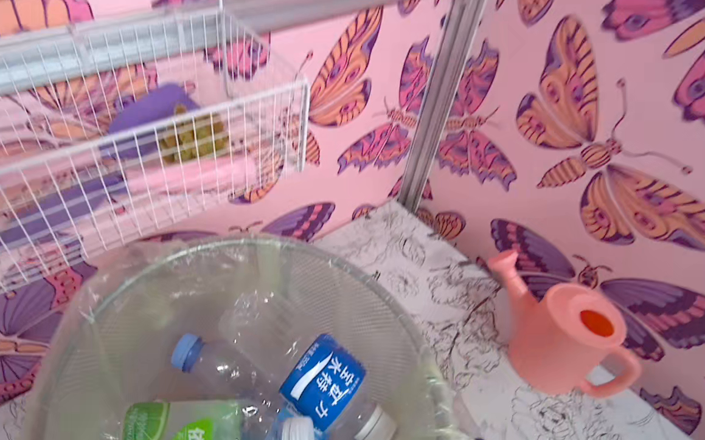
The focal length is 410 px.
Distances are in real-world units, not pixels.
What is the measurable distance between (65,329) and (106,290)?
38mm

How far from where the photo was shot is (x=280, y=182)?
623 millimetres

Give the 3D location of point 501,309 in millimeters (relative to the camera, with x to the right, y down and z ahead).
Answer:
(239, 141, 713)

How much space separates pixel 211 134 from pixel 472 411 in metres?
0.48

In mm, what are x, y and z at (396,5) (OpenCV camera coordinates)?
(54, -277, 599)

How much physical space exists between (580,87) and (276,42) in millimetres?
410

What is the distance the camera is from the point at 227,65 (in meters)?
0.46

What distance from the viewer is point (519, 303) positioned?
62.6 cm

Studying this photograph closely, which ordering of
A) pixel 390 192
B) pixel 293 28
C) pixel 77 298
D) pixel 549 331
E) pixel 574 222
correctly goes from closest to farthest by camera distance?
pixel 77 298 < pixel 293 28 < pixel 549 331 < pixel 574 222 < pixel 390 192

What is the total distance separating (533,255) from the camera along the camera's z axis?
29.38 inches

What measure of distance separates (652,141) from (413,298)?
0.36 m

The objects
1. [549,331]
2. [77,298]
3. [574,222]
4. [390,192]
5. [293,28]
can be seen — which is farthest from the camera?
[390,192]

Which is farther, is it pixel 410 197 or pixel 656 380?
pixel 410 197

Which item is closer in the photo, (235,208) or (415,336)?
(415,336)

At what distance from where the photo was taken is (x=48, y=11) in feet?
1.05

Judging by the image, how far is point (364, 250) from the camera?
0.76 m

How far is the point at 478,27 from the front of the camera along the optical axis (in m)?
0.69

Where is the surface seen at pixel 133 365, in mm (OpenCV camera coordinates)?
(-183, 113, 312)

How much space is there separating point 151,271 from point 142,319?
0.04m

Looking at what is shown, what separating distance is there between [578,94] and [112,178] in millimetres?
594

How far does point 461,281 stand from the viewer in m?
0.74

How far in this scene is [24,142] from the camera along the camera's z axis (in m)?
0.35

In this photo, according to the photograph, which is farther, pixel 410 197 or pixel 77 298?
pixel 410 197
